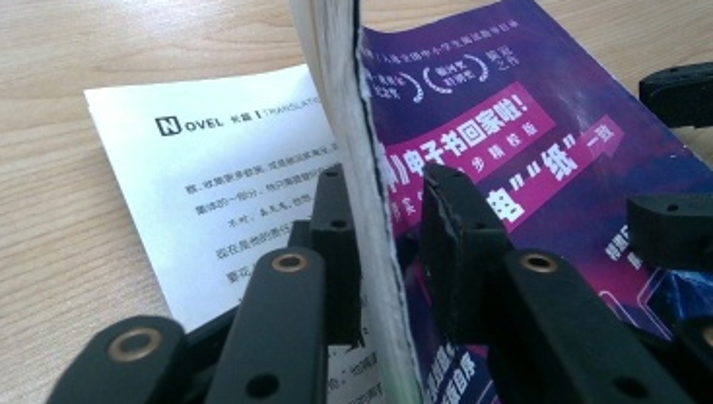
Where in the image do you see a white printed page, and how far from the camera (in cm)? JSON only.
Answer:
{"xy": [234, 177], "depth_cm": 13.4}

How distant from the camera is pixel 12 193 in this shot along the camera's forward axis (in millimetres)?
121

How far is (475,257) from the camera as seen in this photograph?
77mm

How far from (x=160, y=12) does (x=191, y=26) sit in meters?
0.014

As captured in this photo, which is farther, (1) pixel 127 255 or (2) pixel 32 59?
(2) pixel 32 59

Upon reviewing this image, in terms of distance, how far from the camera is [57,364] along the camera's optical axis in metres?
0.102

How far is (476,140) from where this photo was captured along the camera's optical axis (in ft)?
0.472

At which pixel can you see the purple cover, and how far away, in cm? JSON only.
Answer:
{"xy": [535, 138], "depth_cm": 14.9}

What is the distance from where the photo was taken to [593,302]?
0.205 ft

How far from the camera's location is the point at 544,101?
0.160 metres

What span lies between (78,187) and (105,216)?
0.013m

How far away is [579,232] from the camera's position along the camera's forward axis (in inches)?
5.22

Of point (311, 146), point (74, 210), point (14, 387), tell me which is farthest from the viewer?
point (311, 146)

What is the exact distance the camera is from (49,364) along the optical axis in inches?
4.02

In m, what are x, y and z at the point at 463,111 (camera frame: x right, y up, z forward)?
(0.038, 0.032, 0.150)

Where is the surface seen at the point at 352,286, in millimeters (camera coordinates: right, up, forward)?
(-1, -16, 81)

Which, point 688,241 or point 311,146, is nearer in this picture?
point 688,241

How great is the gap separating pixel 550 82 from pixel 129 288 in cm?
16.3

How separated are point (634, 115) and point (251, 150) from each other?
0.145 meters
